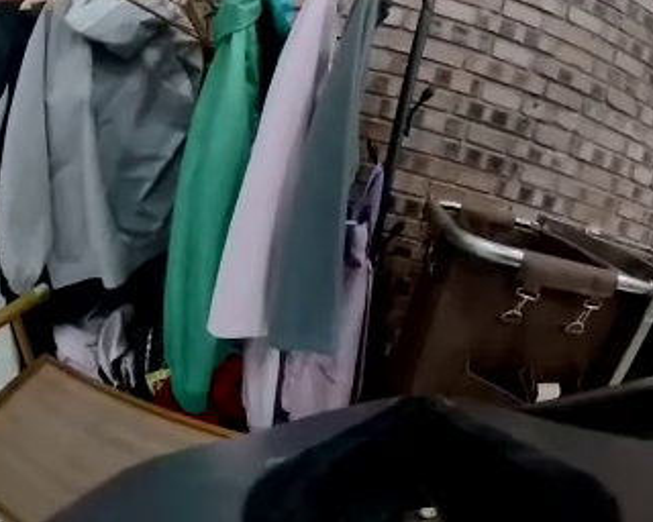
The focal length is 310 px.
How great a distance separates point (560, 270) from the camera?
0.983 feet

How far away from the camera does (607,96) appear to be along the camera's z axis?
1.828ft

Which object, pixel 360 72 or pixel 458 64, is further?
pixel 458 64

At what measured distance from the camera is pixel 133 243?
0.782m

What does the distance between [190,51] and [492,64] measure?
79.5cm

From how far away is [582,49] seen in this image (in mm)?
537

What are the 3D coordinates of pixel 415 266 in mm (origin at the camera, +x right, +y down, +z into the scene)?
(253, 15, 858)

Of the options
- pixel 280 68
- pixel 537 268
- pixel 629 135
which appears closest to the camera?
pixel 537 268

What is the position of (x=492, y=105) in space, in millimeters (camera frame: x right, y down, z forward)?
(411, -416, 662)

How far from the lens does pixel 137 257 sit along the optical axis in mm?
801

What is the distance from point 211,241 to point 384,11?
0.483m

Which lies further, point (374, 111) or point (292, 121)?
point (374, 111)

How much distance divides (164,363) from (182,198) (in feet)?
2.052

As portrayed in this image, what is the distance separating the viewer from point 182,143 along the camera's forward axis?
801 mm

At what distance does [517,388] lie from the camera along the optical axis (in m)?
0.359

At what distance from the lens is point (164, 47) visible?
2.179 ft

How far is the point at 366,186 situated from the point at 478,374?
395 mm

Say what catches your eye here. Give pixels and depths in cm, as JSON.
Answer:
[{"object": "brown bag", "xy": [529, 319], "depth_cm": 34.5}]
